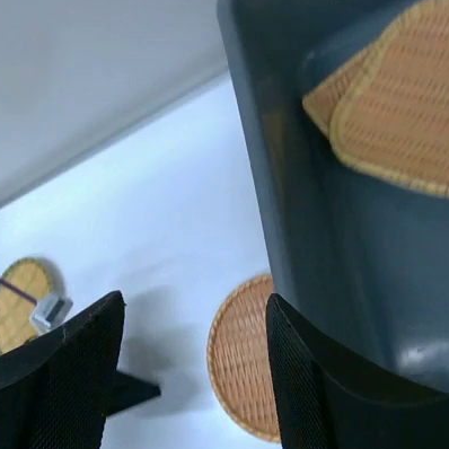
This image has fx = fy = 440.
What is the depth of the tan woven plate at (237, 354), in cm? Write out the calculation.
Actual size ~ 15.4 cm
Opposite edges: (238, 287), (244, 428)
Apparent size = sqrt((244 - 238)**2 + (428 - 287)**2) = 141 px
Depth = focal length * actual size / apparent size = 440 * 15.4 / 141 = 48.1 cm
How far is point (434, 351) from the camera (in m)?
0.405
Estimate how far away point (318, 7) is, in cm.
48.0
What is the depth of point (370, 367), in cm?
8.6
